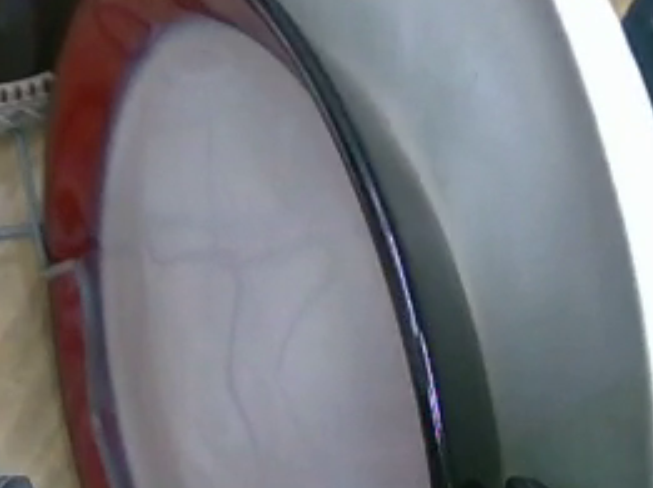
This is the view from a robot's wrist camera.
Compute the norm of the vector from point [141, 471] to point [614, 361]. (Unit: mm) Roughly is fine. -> Approximately 187 mm.
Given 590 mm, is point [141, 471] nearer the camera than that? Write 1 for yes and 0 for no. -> 1
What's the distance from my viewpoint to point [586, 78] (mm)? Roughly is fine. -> Estimated at 110 mm.
